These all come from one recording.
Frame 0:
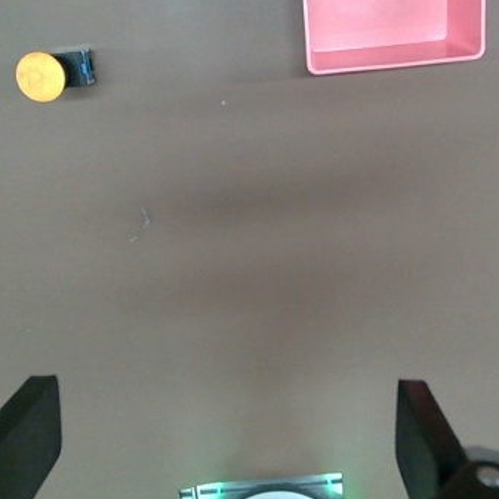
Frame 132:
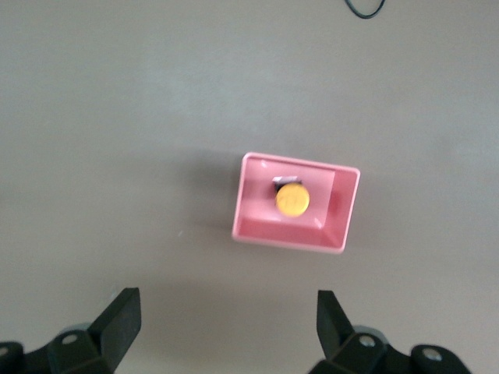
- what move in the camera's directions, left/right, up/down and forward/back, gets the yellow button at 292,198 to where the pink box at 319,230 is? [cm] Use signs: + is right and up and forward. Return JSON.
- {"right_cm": 5.3, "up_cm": -5.0, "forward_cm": 8.7}
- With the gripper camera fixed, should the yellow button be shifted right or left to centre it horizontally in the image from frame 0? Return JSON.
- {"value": "right"}
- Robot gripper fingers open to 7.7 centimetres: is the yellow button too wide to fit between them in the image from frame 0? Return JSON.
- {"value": false}
